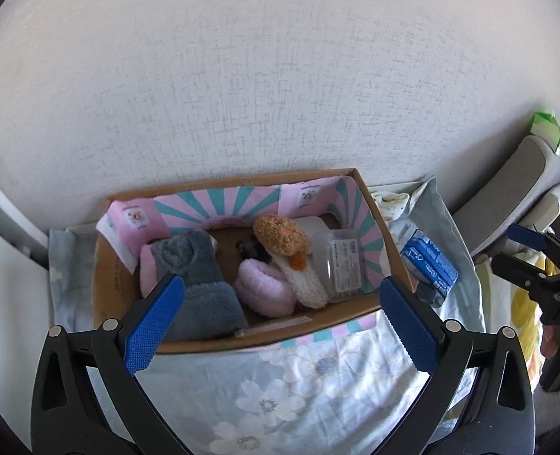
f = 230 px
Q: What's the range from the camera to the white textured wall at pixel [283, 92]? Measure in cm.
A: The scene depth at the white textured wall at pixel [283, 92] is 17.1 centimetres.
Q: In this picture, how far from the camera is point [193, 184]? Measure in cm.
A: In this image, the depth of point [193, 184] is roughly 24.1 centimetres.
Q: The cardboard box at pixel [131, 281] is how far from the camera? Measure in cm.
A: In camera coordinates, the cardboard box at pixel [131, 281] has a depth of 25.8 centimetres.
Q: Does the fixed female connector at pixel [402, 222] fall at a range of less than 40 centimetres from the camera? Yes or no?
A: No fixed female connector in view, so I can't say.
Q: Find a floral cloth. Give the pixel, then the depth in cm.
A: [283, 387], 24.9 centimetres
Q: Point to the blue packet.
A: [430, 266]
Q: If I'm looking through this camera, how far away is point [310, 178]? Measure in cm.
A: From the lens, point [310, 178] is about 26.8 centimetres away.
